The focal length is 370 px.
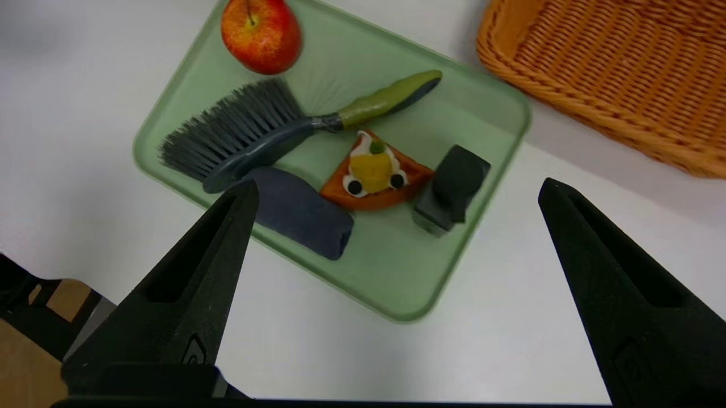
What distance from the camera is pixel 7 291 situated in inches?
20.63

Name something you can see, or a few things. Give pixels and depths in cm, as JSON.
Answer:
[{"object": "tart slice", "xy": [375, 176], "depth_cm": 33.6}]

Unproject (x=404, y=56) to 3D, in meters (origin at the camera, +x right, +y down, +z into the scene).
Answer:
(0.043, -0.166, 0.407)

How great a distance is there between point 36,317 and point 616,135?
781 mm

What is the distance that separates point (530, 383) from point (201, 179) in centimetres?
38.0

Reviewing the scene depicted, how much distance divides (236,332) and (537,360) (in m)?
0.302

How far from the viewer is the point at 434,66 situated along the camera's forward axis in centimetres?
40.2

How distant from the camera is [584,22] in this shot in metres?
0.380

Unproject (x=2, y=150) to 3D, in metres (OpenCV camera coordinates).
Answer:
(-0.450, -0.070, 0.453)

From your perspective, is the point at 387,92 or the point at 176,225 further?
the point at 176,225

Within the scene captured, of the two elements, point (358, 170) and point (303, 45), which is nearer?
point (358, 170)

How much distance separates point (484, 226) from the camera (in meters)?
0.372

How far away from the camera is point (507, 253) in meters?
0.365

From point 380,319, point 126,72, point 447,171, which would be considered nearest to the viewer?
point 447,171

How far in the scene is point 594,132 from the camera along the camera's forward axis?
1.227ft

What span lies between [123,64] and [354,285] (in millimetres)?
392

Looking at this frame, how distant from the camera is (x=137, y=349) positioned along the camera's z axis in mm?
63

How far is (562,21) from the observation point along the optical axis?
0.382 meters
